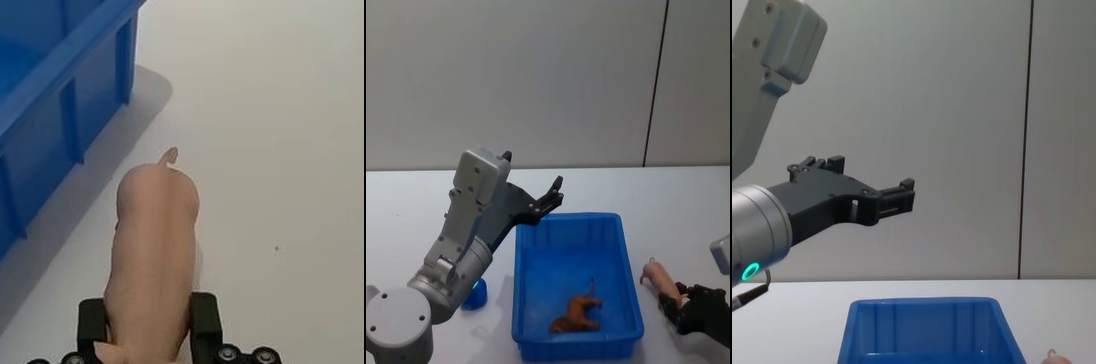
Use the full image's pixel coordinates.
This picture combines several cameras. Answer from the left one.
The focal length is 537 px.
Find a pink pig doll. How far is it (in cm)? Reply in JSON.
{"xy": [152, 247], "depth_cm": 17.1}
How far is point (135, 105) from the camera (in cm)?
28.4
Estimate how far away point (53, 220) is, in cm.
23.5
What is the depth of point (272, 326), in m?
0.21
